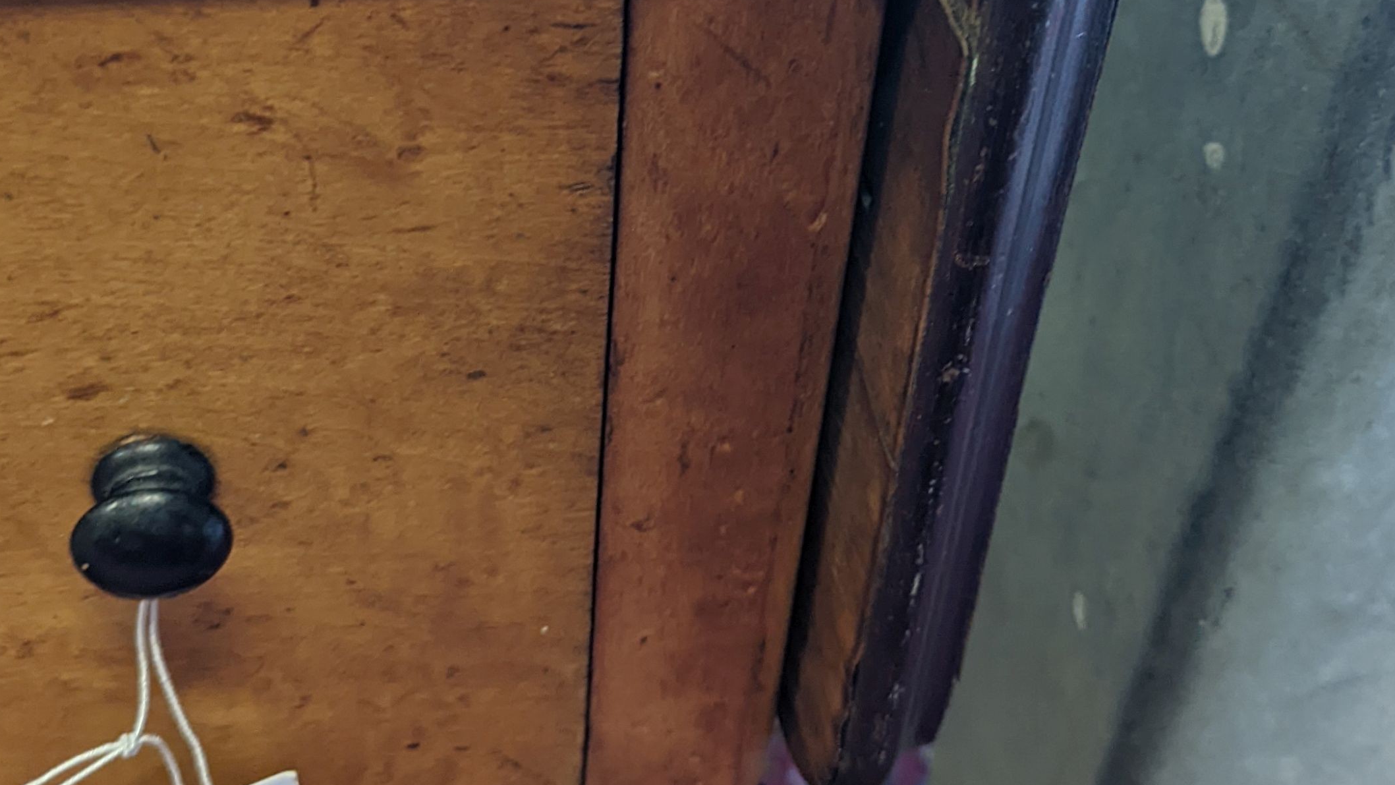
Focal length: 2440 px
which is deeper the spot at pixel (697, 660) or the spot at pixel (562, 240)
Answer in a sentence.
From the camera's viewpoint, the farther of the spot at pixel (697, 660) and the spot at pixel (562, 240) is the spot at pixel (697, 660).

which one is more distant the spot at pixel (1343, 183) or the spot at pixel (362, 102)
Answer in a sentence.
Of the spot at pixel (1343, 183) and the spot at pixel (362, 102), the one farther from the camera is the spot at pixel (1343, 183).

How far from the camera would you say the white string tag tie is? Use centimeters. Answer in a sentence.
From where the picture was taken, the white string tag tie is about 32.0 centimeters away.

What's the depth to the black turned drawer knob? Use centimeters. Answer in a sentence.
In camera coordinates, the black turned drawer knob has a depth of 29.1 centimeters.

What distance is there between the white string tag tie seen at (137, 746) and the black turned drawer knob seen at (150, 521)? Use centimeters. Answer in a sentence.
The black turned drawer knob seen at (150, 521) lies at a distance from the white string tag tie seen at (137, 746) of about 4.5 centimeters.

